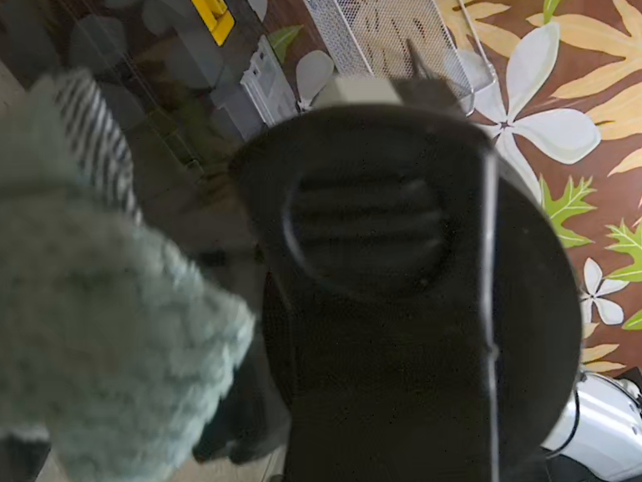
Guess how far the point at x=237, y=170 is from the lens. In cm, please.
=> 8.1
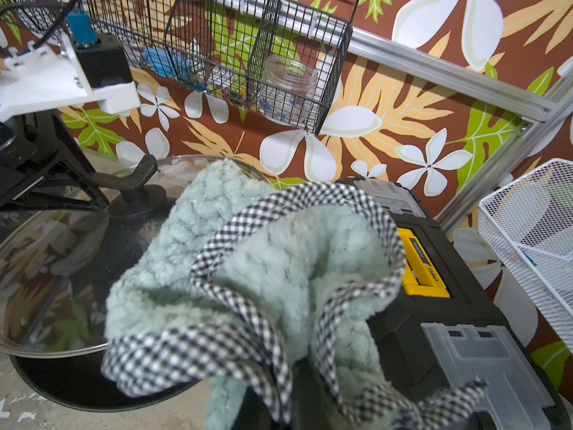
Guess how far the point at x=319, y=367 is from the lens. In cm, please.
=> 6.8
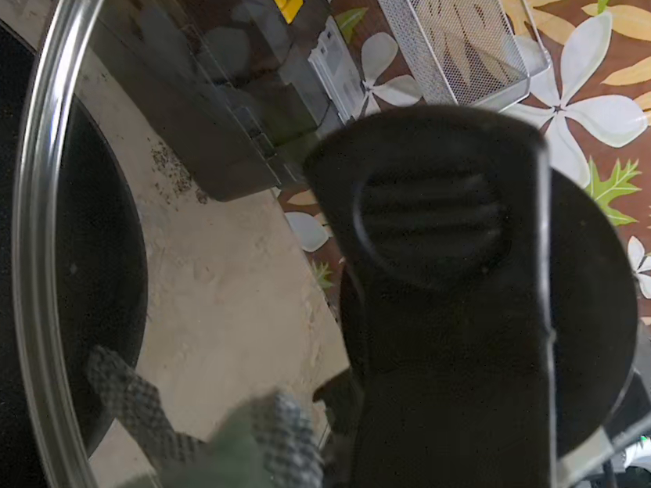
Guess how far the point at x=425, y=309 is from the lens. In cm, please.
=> 8.2
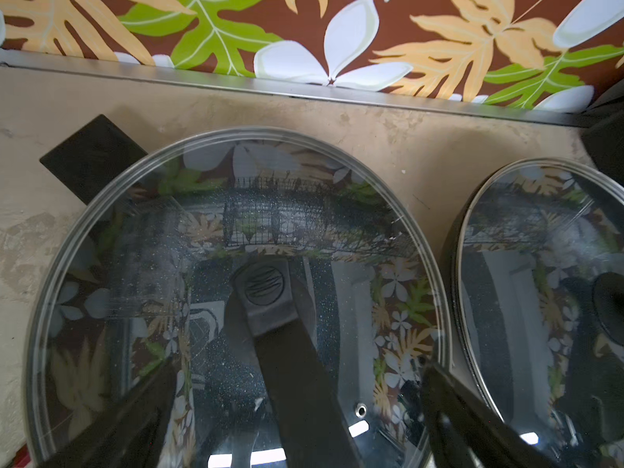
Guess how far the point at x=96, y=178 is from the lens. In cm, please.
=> 23.4
